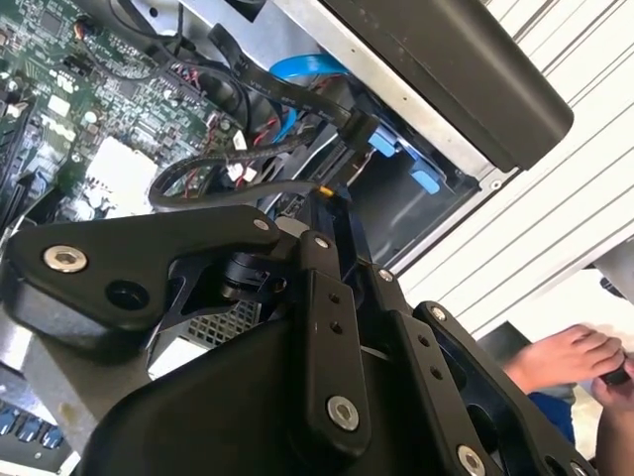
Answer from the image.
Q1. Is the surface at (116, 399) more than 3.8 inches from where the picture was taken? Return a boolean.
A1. False

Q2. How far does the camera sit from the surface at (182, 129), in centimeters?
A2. Somewhere near 31.2 centimeters.

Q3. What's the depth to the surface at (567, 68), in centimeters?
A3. Depth: 30.8 centimeters.

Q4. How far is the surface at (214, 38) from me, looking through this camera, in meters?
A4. Close to 0.152 meters.

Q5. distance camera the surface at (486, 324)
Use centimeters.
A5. Estimated at 48.4 centimeters.

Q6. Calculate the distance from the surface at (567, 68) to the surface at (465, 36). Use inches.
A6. I'd say 8.9 inches.

